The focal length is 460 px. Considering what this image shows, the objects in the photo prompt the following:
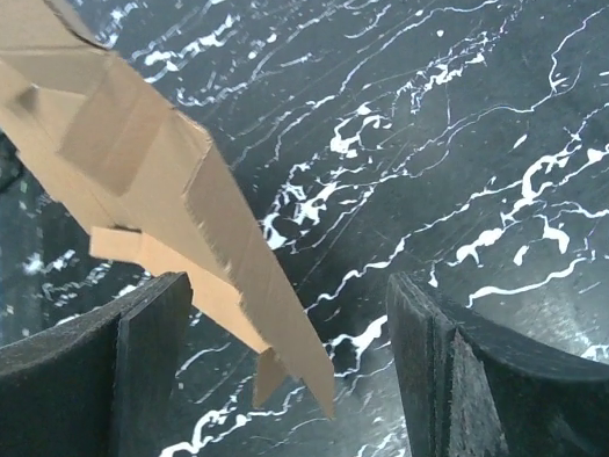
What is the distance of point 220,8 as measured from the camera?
0.438 m

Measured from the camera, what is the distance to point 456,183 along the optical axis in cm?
27.7

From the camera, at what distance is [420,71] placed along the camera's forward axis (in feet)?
1.026

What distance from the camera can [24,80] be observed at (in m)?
0.294

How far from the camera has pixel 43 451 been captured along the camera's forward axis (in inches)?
2.59

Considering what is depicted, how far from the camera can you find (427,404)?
0.105 metres

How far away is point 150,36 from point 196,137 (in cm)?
39.1

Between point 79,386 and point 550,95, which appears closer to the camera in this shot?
point 79,386

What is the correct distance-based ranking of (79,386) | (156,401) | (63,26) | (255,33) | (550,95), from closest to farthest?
(79,386) → (156,401) → (63,26) → (550,95) → (255,33)

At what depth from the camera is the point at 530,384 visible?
0.057 metres

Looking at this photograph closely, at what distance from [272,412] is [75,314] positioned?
21.8 cm

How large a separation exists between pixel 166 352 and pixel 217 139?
0.287m

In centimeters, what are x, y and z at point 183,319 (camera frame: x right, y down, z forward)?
(-3.7, 2.8, 14.1)

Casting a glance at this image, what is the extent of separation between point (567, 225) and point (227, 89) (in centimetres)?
28.6

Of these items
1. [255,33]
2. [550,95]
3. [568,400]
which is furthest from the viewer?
[255,33]

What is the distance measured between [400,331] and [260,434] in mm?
192

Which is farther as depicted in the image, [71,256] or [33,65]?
[71,256]

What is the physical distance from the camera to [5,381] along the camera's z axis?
0.203ft

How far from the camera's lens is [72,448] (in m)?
0.074

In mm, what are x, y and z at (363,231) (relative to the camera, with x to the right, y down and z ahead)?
(38, 2, 297)

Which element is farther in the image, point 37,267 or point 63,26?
point 37,267

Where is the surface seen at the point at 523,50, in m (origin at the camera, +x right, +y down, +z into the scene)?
(0.137, -0.112, 0.283)
